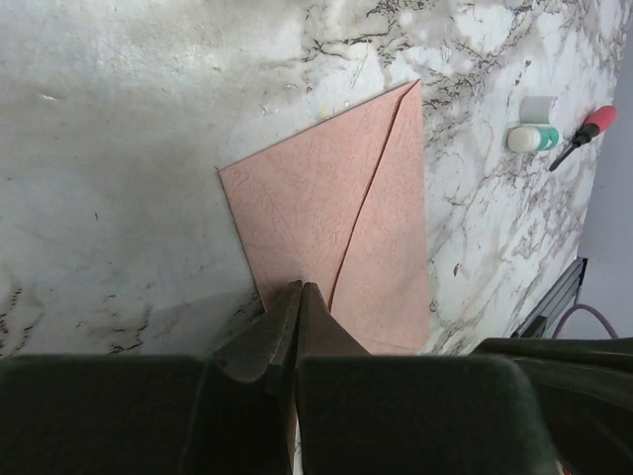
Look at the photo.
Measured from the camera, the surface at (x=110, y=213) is 9.8 centimetres away.
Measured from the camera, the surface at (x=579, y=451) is 13.0 centimetres away.
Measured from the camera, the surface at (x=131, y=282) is 10.6 centimetres away.
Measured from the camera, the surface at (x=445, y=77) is 20.0 centimetres away.
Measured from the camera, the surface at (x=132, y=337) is 11.0 centimetres away.
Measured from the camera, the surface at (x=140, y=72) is 9.5 centimetres away.
